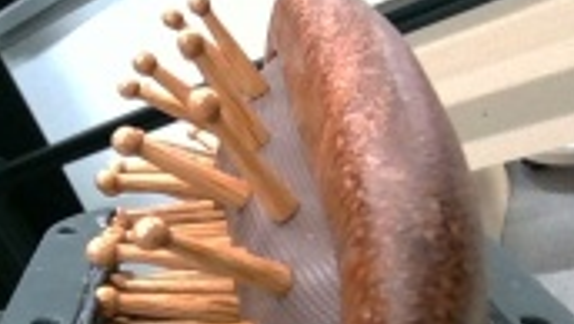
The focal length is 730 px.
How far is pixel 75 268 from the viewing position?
0.311 feet

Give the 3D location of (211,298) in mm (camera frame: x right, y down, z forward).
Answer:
(-10, 18, 96)

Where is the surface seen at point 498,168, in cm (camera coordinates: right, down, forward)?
(52.1, 2.1, 189.6)

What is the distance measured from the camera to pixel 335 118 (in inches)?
3.25

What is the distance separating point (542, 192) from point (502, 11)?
778 mm

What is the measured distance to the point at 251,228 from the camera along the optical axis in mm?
101

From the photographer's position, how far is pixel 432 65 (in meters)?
1.326

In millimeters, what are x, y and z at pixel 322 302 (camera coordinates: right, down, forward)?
(4, 16, 84)

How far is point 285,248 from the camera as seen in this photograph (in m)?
0.092

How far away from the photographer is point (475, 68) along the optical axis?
1308 millimetres

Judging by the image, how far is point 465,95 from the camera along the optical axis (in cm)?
133.8

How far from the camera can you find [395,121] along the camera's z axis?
3.11 inches

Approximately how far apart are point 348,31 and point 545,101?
129.2cm

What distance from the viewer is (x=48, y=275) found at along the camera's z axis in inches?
3.60

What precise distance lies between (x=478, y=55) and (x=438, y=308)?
1.276m
